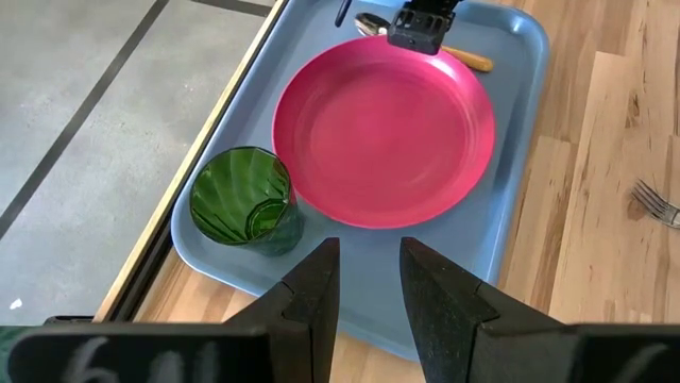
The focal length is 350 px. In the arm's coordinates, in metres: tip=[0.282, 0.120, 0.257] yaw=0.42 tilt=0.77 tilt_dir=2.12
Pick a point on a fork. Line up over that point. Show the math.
Fork: pixel (662, 211)
Where the gripper would land: (387, 317)
Error right in the picture ~ 0.297 m
Error up in the picture ~ 0.102 m
Picture right, in the arm's axes = (cos(yaw), sin(yaw)) = (cos(0.42), sin(0.42)) = (0.913, 0.408)
Picture up, in the arm's axes = (-sin(yaw), cos(yaw)) = (-0.408, 0.913)
Move = error right * picture right + error up * picture up = 0.297 * (0.913, 0.408) + 0.102 * (-0.408, 0.913) = (0.230, 0.214) m
Target = tip + move = (0.282, 0.120) + (0.230, 0.214) = (0.512, 0.334) m
Distance to move = sqrt(0.230**2 + 0.214**2) = 0.314 m
Lined up before moving (within 0.02 m)? 0.314 >= 0.02, so no
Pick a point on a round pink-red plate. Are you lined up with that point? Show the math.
Round pink-red plate: pixel (386, 122)
Where the gripper would land: (387, 317)
Error right in the picture ~ 0.012 m
Error up in the picture ~ 0.223 m
Picture right, in the arm's axes = (cos(yaw), sin(yaw)) = (cos(0.42), sin(0.42)) = (0.913, 0.408)
Picture up, in the arm's axes = (-sin(yaw), cos(yaw)) = (-0.408, 0.913)
Move = error right * picture right + error up * picture up = 0.012 * (0.913, 0.408) + 0.223 * (-0.408, 0.913) = (-0.080, 0.208) m
Target = tip + move = (0.282, 0.120) + (-0.080, 0.208) = (0.202, 0.328) m
Distance to move = sqrt((-0.080)**2 + 0.208**2) = 0.223 m
Lined up (within 0.02 m)? 0.223 >= 0.02, so no
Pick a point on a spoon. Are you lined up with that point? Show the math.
Spoon: pixel (372, 25)
Where the gripper would land: (387, 317)
Error right in the picture ~ 0.003 m
Error up in the picture ~ 0.369 m
Picture right, in the arm's axes = (cos(yaw), sin(yaw)) = (cos(0.42), sin(0.42)) = (0.913, 0.408)
Picture up, in the arm's axes = (-sin(yaw), cos(yaw)) = (-0.408, 0.913)
Move = error right * picture right + error up * picture up = 0.003 * (0.913, 0.408) + 0.369 * (-0.408, 0.913) = (-0.148, 0.338) m
Target = tip + move = (0.282, 0.120) + (-0.148, 0.338) = (0.134, 0.458) m
Distance to move = sqrt((-0.148)**2 + 0.338**2) = 0.369 m
Lined up (within 0.02 m)? 0.369 >= 0.02, so no
